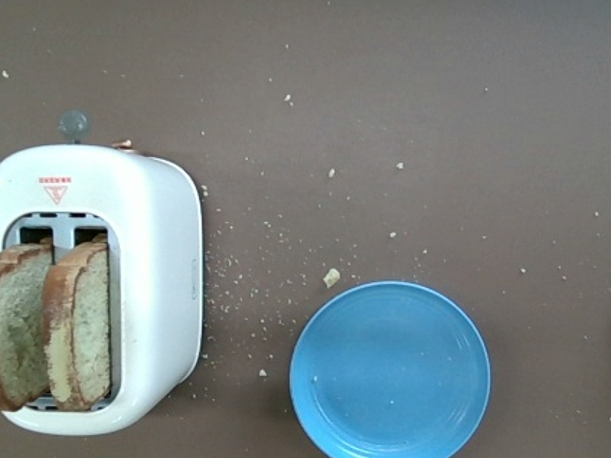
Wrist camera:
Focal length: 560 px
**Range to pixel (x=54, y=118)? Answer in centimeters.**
57 cm.

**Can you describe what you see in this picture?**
A white toaster with two slices of bread in it sits on a brown surface scattered with crumbs, near an empty-looking blue plate.

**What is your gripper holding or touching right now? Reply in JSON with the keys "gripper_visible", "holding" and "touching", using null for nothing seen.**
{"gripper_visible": false, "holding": null, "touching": null}

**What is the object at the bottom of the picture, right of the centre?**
It is a round blue plate.

